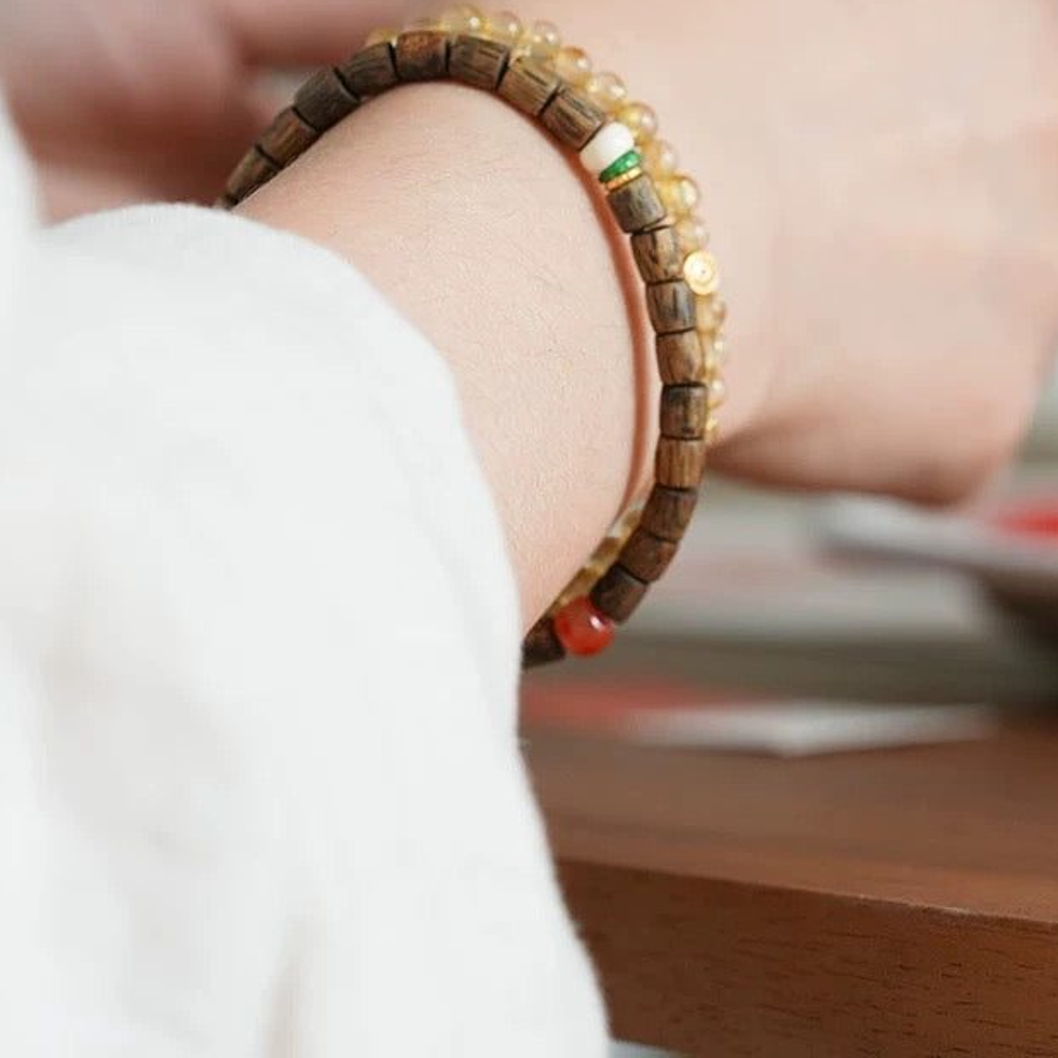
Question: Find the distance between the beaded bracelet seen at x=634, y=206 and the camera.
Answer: 30.0 centimeters

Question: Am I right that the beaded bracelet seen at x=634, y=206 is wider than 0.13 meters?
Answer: nope

